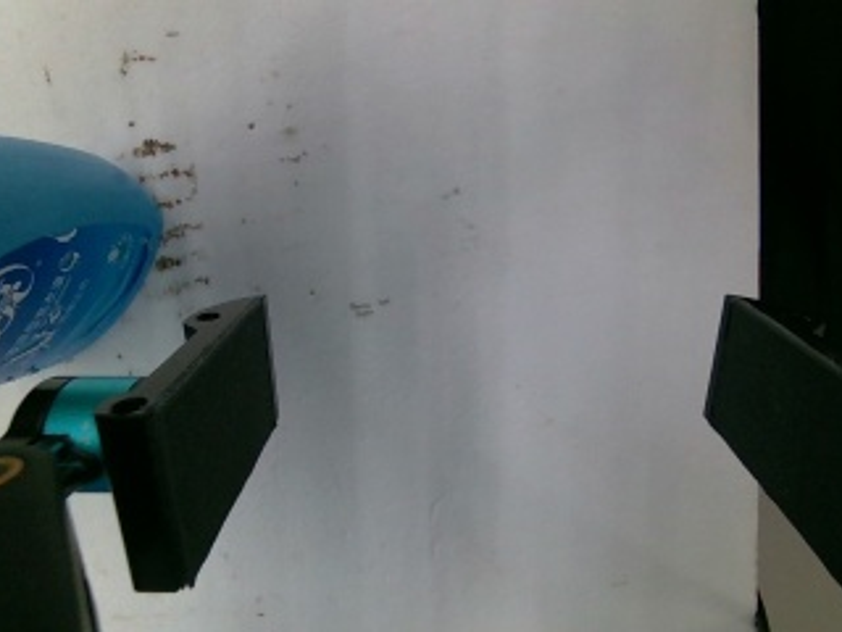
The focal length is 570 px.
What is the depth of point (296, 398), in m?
0.239
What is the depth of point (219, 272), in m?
0.231
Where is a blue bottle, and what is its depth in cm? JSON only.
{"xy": [22, 225], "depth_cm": 15.4}
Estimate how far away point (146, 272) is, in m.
0.225
